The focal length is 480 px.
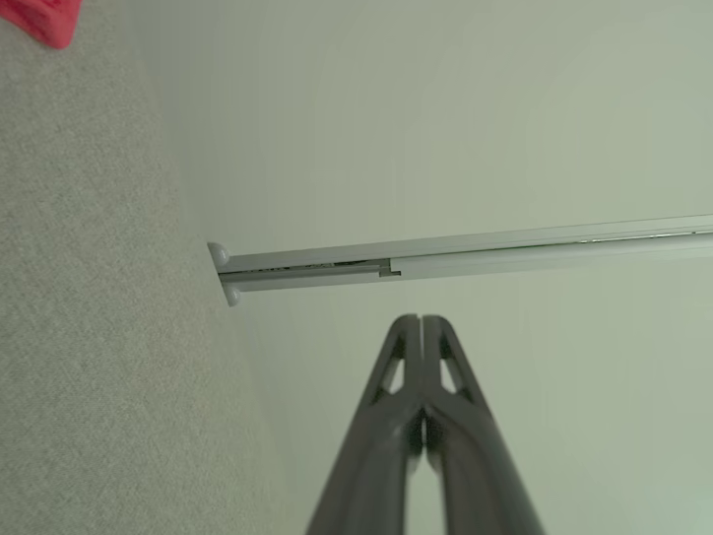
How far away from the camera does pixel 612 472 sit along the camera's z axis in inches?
38.08

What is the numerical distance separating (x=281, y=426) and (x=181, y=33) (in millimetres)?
671

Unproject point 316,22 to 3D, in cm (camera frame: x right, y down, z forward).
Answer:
(-4.6, -30.3, 62.2)

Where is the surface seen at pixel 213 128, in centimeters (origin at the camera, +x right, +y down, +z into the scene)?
(-18.9, -18.7, 69.6)

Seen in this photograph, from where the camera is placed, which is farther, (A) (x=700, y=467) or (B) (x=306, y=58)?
(A) (x=700, y=467)

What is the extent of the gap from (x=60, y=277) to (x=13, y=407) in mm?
60

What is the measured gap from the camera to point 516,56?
0.614 meters

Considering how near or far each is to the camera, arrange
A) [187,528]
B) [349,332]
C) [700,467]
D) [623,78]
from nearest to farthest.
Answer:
[187,528]
[623,78]
[349,332]
[700,467]

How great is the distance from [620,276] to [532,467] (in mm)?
476

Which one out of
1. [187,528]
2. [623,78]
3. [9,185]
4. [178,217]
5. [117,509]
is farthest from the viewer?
[623,78]

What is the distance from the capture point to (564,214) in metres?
0.708

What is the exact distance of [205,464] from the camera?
33.5cm

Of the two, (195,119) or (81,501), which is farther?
(195,119)

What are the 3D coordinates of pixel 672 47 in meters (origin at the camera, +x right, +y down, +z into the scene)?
(0.414, -0.293, 0.588)

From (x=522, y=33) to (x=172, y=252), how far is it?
510mm

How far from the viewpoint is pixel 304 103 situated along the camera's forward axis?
26.35 inches

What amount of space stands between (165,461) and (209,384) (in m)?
0.082

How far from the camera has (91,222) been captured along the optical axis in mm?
258

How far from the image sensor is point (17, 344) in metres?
0.200

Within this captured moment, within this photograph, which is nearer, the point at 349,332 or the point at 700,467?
the point at 349,332

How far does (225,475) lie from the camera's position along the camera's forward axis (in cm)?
36.4

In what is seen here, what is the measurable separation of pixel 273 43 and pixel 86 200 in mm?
455

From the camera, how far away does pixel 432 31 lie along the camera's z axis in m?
0.613
